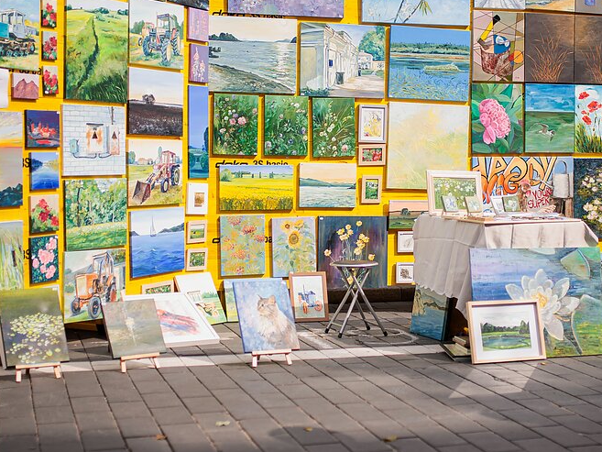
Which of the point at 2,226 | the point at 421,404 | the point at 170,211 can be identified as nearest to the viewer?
the point at 421,404

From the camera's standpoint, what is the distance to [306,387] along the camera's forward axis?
6.16m

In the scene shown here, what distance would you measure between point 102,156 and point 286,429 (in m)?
3.28

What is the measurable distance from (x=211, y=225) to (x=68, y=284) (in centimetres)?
165

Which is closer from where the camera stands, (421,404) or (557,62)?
(421,404)

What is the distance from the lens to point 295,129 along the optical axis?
900 cm

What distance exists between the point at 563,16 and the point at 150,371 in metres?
5.33

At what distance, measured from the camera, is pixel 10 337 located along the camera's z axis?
647cm

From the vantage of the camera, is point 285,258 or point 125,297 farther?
point 285,258

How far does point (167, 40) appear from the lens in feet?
27.1

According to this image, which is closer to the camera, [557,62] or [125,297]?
[125,297]

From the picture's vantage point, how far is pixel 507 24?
9.39 meters

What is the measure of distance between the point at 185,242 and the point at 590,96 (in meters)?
4.12

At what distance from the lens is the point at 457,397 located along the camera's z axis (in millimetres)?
5926

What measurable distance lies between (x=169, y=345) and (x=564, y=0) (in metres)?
5.06

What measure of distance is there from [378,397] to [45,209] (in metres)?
2.87

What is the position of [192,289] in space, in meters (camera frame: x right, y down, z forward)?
(-0.89, 0.52, 8.47)

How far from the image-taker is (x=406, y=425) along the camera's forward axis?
208 inches

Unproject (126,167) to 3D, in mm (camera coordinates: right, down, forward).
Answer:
(-1345, -456, 7976)

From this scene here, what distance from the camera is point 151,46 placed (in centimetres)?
811

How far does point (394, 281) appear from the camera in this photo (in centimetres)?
937

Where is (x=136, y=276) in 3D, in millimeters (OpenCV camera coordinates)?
(-1289, 393, 8097)

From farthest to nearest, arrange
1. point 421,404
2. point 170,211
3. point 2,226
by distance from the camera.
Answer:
point 170,211, point 2,226, point 421,404
